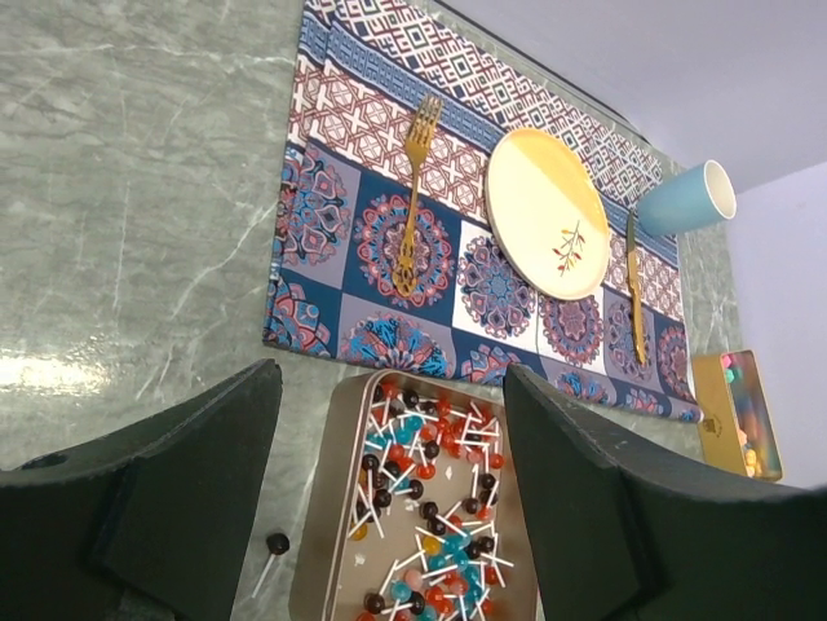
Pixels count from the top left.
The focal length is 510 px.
The distance between the lens and the gold tray at (331, 555) is 0.319 m.
Measured against the claw, the gold tray at (331, 555) lies left.
